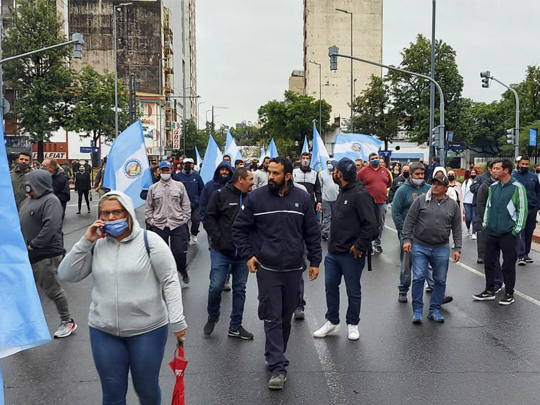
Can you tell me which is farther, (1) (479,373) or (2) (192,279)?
(2) (192,279)

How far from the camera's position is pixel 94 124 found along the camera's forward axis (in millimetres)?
39735

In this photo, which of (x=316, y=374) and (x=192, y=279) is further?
(x=192, y=279)

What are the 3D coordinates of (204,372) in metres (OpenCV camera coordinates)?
(-0.56, 1.46, 5.24)

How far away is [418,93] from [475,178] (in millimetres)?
39249

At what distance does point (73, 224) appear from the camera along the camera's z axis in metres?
18.1

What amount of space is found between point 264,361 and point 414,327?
1.98 metres

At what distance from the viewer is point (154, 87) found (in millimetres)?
75168

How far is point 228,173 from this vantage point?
24.4ft

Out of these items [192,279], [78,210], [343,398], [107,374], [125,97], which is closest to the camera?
[107,374]

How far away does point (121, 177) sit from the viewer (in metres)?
10.0

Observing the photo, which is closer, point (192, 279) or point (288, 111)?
point (192, 279)

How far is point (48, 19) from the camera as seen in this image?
3507cm

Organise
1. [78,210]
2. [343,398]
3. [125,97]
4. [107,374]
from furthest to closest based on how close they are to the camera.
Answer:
[125,97]
[78,210]
[343,398]
[107,374]

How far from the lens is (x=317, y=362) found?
5.47 m

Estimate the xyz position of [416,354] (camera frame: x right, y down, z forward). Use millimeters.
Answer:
(1386, 1438, 5712)

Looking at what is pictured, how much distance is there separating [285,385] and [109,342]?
178 cm

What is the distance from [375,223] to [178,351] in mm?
2841

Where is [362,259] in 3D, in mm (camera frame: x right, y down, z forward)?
(950, 583, 6200)

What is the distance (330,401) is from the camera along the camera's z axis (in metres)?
4.57

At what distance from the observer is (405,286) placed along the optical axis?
7.89 metres

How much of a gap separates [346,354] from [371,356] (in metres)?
0.23

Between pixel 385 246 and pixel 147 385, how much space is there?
981cm
